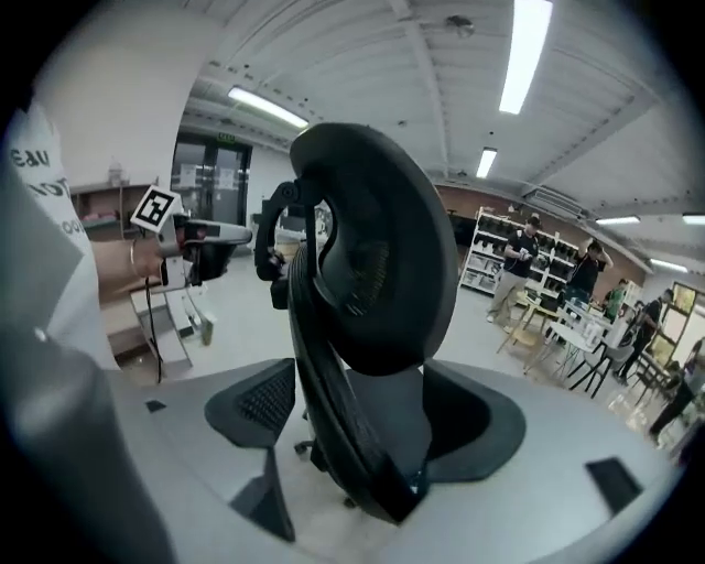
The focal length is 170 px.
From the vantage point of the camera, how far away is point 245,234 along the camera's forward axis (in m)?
0.256

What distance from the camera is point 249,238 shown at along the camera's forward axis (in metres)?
0.264

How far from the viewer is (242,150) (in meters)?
2.813

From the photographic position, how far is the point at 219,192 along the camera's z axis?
2841 mm

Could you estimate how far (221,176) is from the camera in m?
2.737

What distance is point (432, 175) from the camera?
3.834m

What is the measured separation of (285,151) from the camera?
10.660 feet

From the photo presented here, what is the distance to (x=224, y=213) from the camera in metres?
3.107

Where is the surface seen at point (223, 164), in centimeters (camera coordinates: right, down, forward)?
(-293.7, -252.4, 263.7)

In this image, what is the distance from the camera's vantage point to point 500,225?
2.981 m

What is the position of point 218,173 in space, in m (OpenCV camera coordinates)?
(-3.015, -2.315, 2.647)
